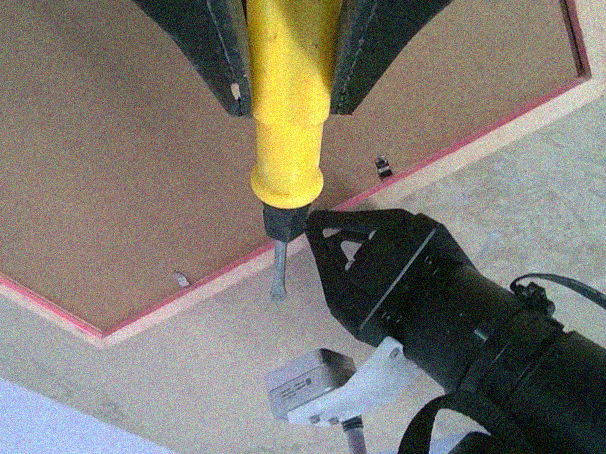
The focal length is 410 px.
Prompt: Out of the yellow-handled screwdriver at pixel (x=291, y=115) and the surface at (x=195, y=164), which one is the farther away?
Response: the surface at (x=195, y=164)

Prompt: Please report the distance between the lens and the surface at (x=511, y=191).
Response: around 28.3 centimeters

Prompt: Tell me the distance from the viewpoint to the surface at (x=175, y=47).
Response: around 20.8 centimeters

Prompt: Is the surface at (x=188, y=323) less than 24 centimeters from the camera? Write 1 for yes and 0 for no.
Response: 0

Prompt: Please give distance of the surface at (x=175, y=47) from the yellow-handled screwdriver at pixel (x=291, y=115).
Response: around 15.4 centimeters

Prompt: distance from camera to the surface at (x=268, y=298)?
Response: around 35.6 centimeters

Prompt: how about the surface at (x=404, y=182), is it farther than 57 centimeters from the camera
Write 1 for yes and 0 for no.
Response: 0

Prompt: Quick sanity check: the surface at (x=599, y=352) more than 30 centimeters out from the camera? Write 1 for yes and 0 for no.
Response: 0

